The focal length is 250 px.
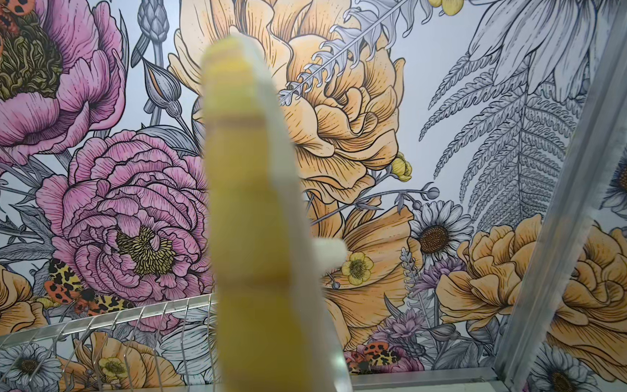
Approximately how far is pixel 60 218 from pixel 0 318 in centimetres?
24.5

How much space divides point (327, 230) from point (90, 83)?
15.71 inches

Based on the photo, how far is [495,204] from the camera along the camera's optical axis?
0.452 m

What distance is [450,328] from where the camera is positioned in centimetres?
54.3

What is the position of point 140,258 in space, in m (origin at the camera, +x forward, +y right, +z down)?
(0.399, -0.296, 0.099)

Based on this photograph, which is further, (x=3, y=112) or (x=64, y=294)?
(x=64, y=294)

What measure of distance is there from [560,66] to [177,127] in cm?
56.1

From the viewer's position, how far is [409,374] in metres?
0.561

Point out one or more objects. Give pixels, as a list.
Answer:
- yellow plate (257, 235)

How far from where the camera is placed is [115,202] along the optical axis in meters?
0.367

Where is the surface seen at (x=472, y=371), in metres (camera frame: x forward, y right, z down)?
(0.577, 0.348, 0.364)

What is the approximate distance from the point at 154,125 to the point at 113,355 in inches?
17.65

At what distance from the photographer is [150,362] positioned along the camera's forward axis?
477 millimetres

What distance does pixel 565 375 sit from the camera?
0.485 meters

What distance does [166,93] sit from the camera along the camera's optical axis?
1.092 ft

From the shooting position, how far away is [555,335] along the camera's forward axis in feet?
1.625

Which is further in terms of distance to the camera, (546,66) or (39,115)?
(546,66)

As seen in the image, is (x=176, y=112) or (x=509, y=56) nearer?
(x=176, y=112)
